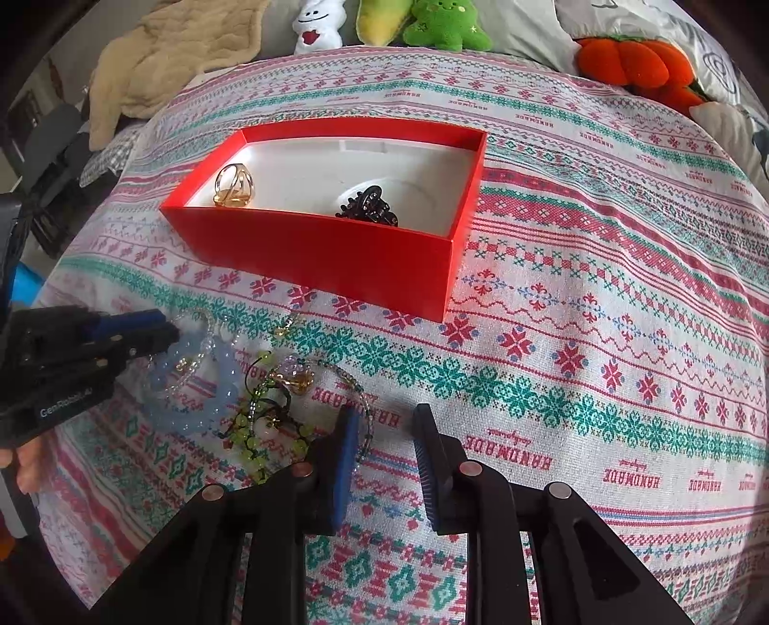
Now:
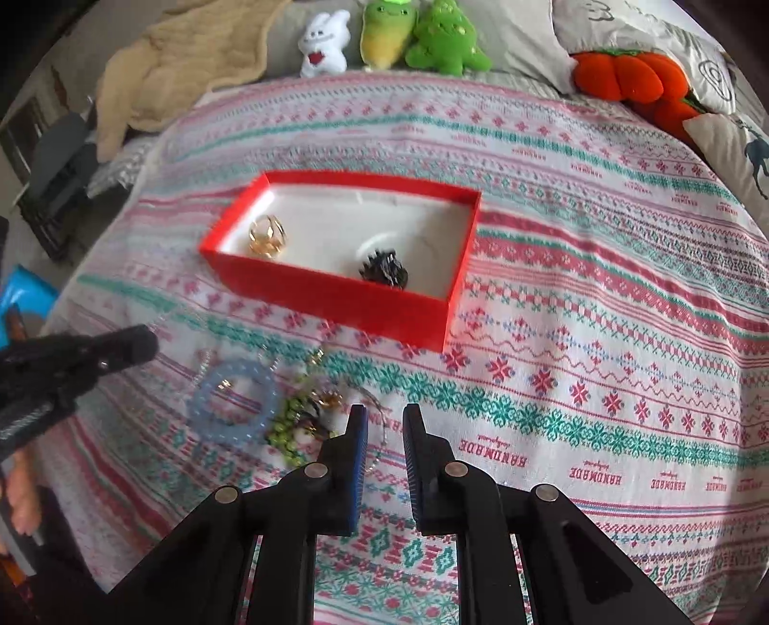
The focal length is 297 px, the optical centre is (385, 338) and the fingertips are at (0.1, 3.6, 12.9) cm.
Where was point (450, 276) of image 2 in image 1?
[452, 217]
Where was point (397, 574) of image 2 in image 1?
[381, 610]
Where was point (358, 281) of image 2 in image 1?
[332, 217]
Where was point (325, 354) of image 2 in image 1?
[295, 324]
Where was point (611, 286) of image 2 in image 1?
[635, 255]
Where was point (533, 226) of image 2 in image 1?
[545, 185]
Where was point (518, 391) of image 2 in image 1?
[540, 372]
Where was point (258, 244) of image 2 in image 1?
[224, 197]
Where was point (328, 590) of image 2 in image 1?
out of view
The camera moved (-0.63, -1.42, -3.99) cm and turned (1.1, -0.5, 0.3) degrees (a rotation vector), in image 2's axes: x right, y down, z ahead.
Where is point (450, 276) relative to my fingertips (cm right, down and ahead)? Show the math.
Same point in image 1: (452, 217)
Lens distortion: too large to triangulate
Estimated depth: about 16.4 cm
Right of the camera = (x - centre x) * depth / focal length = (450 - 385) * 16.4 / 297 = 3.6 cm
Down from the camera = (y - centre y) * depth / focal length = (276 - 338) * 16.4 / 297 = -3.4 cm
From the fingertips = (right, down, depth) - fingertips = (3.6, -3.4, 16.4) - (0.1, 3.6, 12.9) = (3.5, -7.0, 3.5) cm
Between the fingers? no
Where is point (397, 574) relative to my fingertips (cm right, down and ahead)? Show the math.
Same point in image 1: (381, 610)
Lens distortion: too large to triangulate
Estimated depth: about 11.6 cm
Right of the camera: about 0.6 cm
Down from the camera: about 12.1 cm
From the fingertips = (right, down, depth) - fingertips = (0.6, 12.1, 11.6) - (0.1, 3.6, 12.9) = (0.5, 8.5, -1.3) cm
Between the fingers? no
